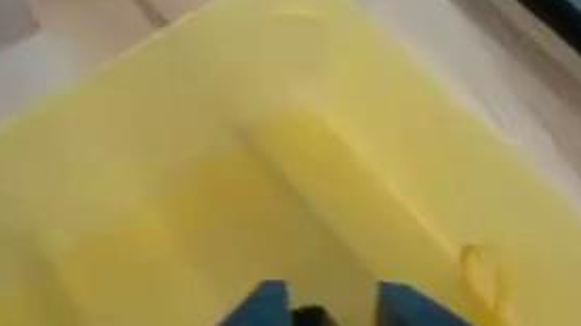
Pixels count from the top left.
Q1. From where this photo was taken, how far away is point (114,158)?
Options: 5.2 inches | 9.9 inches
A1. 9.9 inches

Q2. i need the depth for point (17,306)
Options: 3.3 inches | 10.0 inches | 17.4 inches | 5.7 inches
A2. 10.0 inches

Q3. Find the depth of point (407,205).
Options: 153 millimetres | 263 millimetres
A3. 263 millimetres

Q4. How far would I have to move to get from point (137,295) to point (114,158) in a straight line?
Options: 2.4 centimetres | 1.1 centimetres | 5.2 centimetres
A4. 5.2 centimetres

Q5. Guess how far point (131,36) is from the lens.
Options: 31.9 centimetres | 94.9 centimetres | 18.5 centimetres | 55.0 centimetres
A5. 31.9 centimetres

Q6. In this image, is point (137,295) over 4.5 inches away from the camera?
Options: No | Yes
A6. Yes

